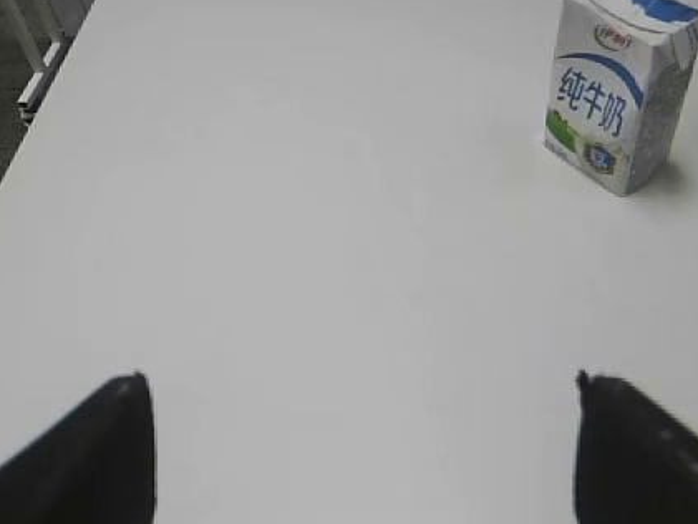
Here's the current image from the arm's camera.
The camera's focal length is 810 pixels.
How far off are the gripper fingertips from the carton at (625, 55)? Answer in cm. 33.1 cm.
